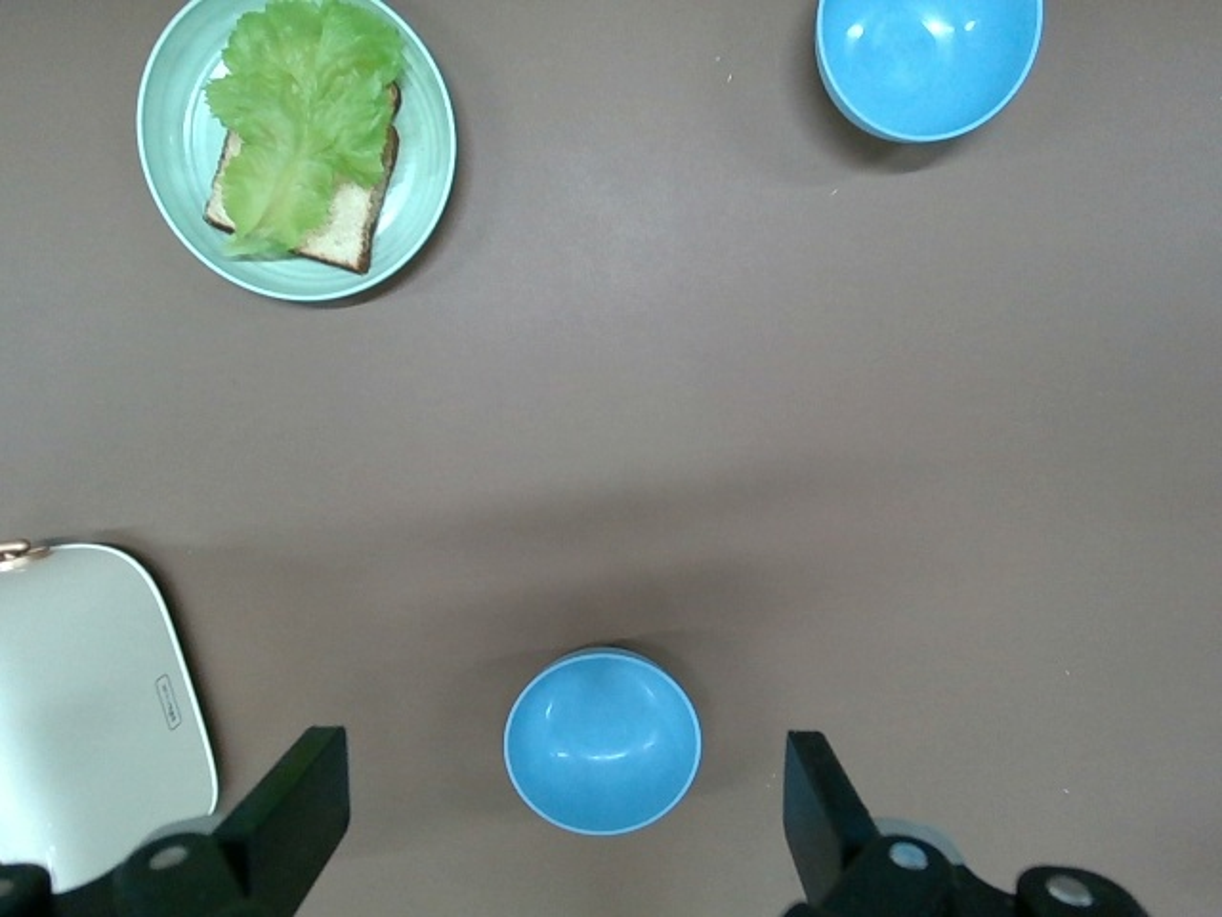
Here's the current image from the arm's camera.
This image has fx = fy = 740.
<question>The gripper's maximum opening is 8cm. Is the blue bowl at pixel 604,730 too wide to go between the fingers? Answer in JSON.</question>
<answer>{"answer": true}</answer>
<question>Imagine sliding the blue bowl at pixel 604,730 to where the green bowl at pixel 180,138 is: how far left/right, up/down and forward/back does it go, by the camera's axes? Give it in cm. Positive means right and up and forward. Answer in JSON.</question>
<answer>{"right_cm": -27, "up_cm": 41, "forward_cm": -7}</answer>
